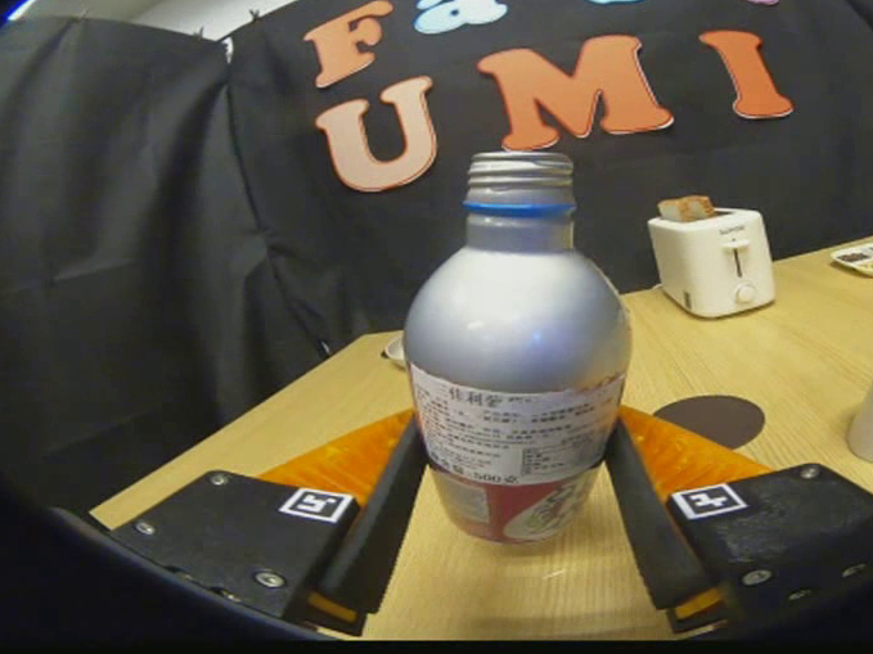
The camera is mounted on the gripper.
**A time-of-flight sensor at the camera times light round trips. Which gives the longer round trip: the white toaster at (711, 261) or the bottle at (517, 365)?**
The white toaster

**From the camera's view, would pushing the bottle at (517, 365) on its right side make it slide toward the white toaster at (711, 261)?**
No

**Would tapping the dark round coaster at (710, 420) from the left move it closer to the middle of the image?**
No

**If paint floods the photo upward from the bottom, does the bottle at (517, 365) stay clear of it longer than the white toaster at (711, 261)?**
No

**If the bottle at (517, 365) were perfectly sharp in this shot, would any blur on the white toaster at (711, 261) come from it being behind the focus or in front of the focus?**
Behind the focus

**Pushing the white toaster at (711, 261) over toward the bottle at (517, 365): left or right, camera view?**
Left

